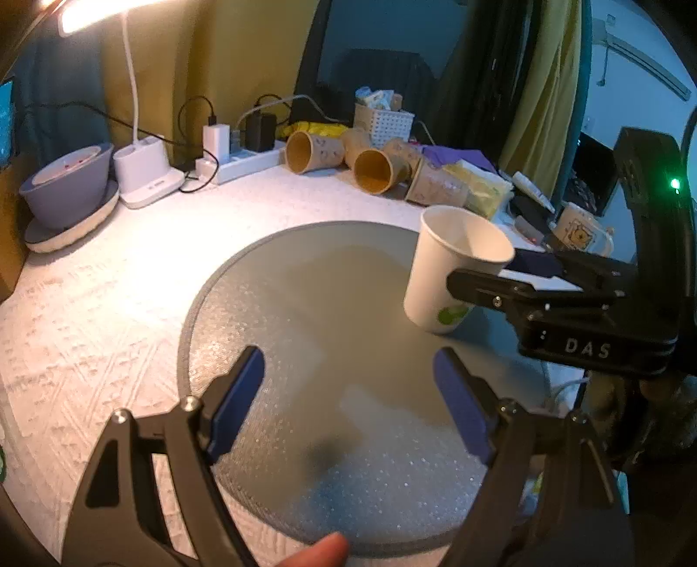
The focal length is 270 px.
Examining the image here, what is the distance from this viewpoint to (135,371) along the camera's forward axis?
133mm

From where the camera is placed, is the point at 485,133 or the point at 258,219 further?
the point at 485,133

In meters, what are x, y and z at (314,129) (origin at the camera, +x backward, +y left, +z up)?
(-0.419, 0.056, 0.277)

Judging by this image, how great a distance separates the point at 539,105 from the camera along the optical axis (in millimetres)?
685

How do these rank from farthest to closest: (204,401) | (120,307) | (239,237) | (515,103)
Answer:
(515,103) → (239,237) → (120,307) → (204,401)

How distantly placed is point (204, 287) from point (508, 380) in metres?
0.256

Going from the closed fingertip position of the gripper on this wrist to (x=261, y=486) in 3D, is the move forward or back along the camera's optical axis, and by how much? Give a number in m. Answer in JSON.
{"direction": "back", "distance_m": 0.025}

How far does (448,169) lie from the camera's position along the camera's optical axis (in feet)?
1.287

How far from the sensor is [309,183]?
1.246 ft

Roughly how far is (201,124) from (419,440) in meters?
0.480

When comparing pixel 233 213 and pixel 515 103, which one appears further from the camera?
pixel 515 103

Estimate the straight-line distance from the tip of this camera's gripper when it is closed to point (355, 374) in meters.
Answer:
0.043

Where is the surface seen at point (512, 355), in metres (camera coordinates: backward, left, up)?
(-0.192, -0.142, -0.060)

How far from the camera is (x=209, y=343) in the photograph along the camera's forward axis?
0.536ft

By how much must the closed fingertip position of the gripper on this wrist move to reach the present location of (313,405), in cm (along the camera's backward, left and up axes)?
(-1.6, 1.9, -3.6)

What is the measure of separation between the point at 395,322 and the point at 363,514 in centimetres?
13.9

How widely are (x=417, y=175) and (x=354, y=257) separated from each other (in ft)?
0.569

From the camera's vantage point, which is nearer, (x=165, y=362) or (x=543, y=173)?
(x=165, y=362)

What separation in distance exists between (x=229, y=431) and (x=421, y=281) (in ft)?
0.477

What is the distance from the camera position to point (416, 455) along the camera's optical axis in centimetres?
13.0

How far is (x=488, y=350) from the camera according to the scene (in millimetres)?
194

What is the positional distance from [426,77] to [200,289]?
3.482 feet

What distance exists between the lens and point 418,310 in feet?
0.627

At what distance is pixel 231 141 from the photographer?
35.8 cm

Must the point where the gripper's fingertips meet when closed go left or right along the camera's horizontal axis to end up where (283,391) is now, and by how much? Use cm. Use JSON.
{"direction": "left", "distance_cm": 3.8}

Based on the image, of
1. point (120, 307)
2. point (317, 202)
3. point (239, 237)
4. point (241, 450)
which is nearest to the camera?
point (241, 450)

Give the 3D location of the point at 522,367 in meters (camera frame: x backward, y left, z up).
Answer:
(-0.184, -0.149, -0.069)
